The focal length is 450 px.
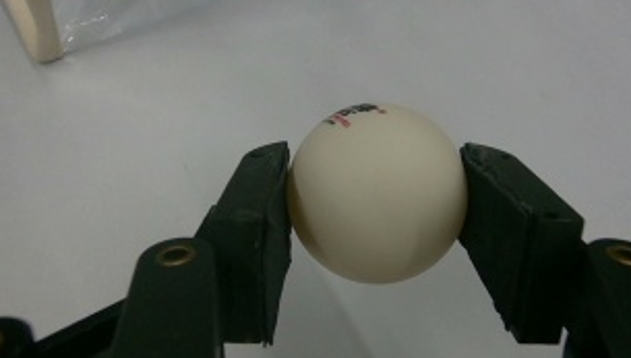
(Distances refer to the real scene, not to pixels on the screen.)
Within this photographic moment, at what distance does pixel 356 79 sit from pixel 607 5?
0.15 m

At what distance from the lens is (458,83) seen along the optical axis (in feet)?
0.65

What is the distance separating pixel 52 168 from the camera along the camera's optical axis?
0.554 ft

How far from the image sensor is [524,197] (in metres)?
0.07

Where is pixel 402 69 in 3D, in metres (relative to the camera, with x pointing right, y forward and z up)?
(0.039, 0.198, 0.049)

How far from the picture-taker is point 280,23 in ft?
0.67

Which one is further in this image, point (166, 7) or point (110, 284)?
point (166, 7)

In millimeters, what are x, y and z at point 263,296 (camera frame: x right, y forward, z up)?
(-8, 69, -18)

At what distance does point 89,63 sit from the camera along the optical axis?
188mm

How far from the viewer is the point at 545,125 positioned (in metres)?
0.19

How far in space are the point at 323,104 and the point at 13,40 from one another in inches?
5.19

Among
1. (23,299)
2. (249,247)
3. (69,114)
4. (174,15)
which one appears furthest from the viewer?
(174,15)

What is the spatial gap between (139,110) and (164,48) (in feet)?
0.10

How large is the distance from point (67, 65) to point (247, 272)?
0.16 m

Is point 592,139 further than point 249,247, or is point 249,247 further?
point 592,139

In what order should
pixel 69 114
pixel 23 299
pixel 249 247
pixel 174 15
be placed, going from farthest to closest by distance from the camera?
1. pixel 174 15
2. pixel 69 114
3. pixel 23 299
4. pixel 249 247

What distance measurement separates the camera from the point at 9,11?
0.19 metres

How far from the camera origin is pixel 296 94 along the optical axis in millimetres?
189

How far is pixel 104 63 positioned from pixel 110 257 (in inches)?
3.25

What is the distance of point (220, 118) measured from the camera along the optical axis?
0.597 ft

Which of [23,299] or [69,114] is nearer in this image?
[23,299]

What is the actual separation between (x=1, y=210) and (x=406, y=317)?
145mm

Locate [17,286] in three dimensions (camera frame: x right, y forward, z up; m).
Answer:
(-0.096, 0.152, -0.035)
